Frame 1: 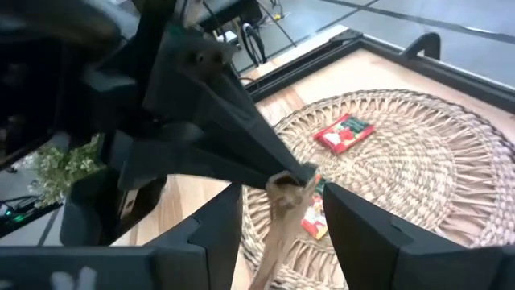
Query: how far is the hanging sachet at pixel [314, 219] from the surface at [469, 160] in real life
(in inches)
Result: about 7.7 inches
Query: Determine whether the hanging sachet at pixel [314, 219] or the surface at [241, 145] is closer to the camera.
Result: the surface at [241, 145]
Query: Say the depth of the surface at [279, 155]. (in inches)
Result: about 4.6 inches
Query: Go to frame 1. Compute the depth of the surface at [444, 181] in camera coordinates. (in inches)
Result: about 11.9 inches
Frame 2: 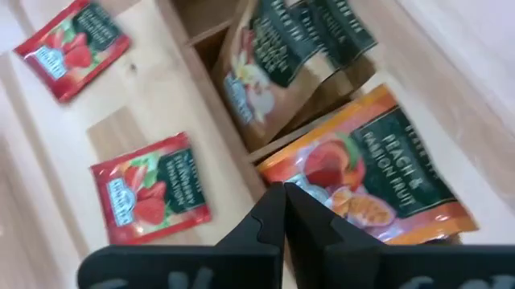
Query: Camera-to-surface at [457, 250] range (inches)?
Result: about 1.4 inches
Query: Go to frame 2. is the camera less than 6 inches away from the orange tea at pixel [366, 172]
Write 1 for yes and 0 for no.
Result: 1
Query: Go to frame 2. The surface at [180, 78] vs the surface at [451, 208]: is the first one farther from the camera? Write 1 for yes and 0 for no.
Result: 1
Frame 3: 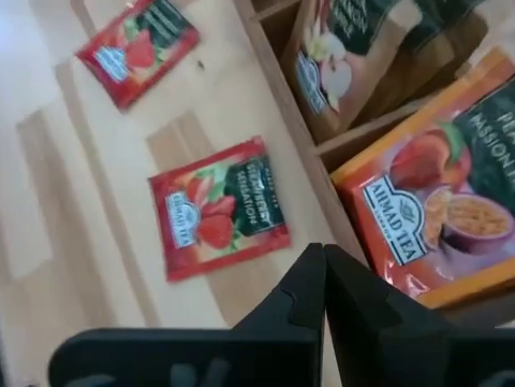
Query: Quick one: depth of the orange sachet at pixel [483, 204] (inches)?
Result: about 4.5 inches
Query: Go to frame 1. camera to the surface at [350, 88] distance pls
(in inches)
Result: about 19.7 inches
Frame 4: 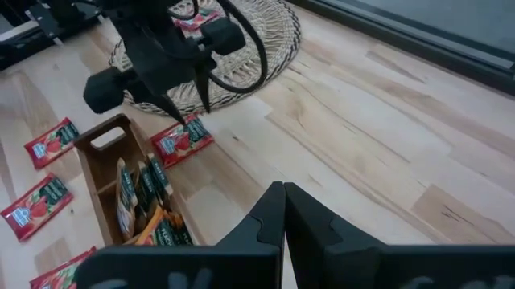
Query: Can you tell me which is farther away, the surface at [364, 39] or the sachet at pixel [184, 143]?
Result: the surface at [364, 39]
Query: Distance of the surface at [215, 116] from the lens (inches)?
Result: about 15.2 inches
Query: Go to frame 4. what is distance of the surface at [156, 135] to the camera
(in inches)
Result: about 14.9 inches
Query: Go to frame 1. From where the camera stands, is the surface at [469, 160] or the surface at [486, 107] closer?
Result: the surface at [469, 160]
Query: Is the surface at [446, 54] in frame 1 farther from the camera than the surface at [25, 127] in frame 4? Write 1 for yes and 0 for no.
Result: 1
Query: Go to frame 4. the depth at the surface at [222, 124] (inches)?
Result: about 14.8 inches
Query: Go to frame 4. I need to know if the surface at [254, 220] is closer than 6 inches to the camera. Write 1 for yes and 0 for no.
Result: 1
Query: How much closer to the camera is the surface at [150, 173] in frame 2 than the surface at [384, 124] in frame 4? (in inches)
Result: 6.1 inches
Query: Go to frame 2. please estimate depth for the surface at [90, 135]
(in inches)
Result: about 7.7 inches
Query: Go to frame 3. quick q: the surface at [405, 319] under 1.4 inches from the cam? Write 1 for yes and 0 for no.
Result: 0
